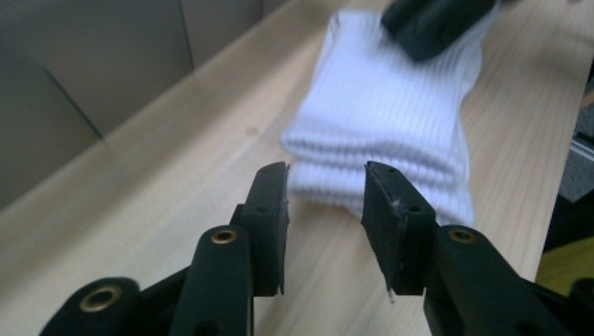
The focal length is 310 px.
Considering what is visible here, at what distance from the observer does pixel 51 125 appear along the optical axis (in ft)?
0.38

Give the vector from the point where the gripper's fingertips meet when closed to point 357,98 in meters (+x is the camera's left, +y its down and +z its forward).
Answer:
(-0.018, -0.039, 0.026)

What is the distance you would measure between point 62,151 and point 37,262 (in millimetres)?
45

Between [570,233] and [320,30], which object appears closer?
[320,30]

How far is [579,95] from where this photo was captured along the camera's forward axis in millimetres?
204

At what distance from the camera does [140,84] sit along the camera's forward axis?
0.14 m

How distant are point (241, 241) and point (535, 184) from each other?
0.17 meters

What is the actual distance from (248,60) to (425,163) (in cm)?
12.1

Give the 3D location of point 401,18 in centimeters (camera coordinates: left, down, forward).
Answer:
(-5.1, -7.3, 14.7)

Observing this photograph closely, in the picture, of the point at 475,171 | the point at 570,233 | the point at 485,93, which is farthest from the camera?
the point at 570,233

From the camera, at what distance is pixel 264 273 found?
0.07m

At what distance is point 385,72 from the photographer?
15.4 centimetres

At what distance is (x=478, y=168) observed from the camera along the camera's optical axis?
166 mm

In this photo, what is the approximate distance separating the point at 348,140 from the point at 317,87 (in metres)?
0.05

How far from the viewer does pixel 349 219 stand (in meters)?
0.14

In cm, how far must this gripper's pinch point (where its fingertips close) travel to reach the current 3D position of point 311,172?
1.5

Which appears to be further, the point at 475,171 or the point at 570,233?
the point at 570,233

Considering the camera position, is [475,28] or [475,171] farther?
[475,171]

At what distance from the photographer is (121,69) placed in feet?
0.41

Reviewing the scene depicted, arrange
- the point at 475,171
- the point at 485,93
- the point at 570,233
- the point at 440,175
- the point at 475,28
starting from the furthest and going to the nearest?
the point at 570,233
the point at 485,93
the point at 475,171
the point at 475,28
the point at 440,175

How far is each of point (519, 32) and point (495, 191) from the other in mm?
148

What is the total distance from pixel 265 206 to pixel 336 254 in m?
0.07

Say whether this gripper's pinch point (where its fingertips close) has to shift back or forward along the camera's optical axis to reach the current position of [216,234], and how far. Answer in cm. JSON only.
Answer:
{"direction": "back", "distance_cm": 4.5}

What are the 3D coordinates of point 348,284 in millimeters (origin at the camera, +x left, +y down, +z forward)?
(-22, 50, 130)

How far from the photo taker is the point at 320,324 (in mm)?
122

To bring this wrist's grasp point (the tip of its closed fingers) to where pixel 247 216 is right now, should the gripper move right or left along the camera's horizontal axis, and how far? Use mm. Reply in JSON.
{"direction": "left", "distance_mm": 21}

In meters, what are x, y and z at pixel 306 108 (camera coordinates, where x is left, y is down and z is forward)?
(-0.004, -0.026, 0.132)
